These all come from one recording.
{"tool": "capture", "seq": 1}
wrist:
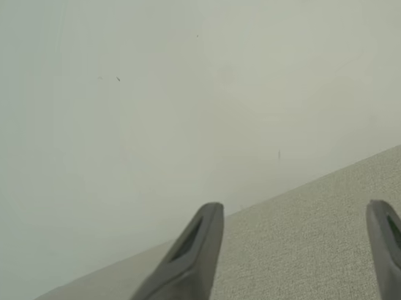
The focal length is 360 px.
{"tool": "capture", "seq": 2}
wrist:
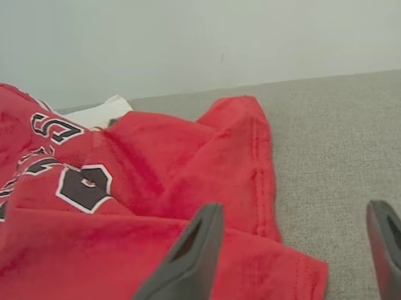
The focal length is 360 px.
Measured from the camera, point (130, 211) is 25.3 cm away.
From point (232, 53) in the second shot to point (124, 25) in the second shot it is 19.0 cm.
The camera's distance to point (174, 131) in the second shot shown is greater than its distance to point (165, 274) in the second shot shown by 22.1 cm.
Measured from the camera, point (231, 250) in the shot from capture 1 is 40.3 cm away.
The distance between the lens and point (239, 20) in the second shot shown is 64.4 cm.
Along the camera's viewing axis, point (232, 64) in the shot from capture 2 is 68.0 cm out.
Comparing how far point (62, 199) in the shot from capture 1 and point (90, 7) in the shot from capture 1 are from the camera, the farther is point (62, 199) in the shot from capture 1.
